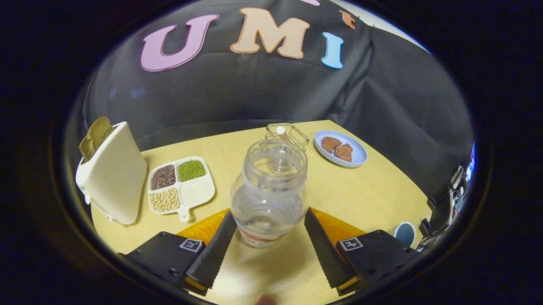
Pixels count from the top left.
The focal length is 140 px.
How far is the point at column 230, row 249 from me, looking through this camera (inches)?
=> 6.6 inches
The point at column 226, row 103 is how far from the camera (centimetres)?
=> 49.0 centimetres
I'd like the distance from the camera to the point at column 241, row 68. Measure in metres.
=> 0.415 metres
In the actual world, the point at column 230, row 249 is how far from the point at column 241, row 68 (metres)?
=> 0.617 metres
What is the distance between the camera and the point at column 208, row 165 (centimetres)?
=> 31.3 centimetres
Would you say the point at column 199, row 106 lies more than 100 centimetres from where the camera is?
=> No
